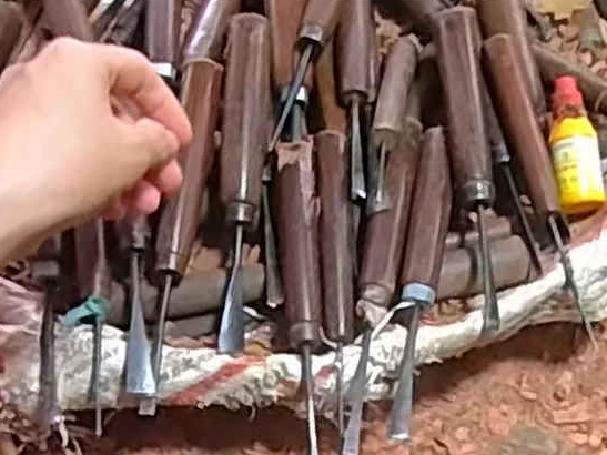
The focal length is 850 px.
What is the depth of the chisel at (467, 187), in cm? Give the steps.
Edges: (453, 7), (490, 332)
Real size ≈ 17.2 cm
Size in the image = sqrt((490 - 453)^2 + (332 - 7)^2) = 327 px
Distance from the camera = focal length * real size / size in the image = 850 * 17.2 / 327 = 44.7 cm
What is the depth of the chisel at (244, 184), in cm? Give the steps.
Edges: (253, 13), (234, 353)
Real size ≈ 17.1 cm
Size in the image = sqrt((253 - 234)^2 + (353 - 13)^2) = 341 px
Distance from the camera = focal length * real size / size in the image = 850 * 17.1 / 341 = 42.6 cm
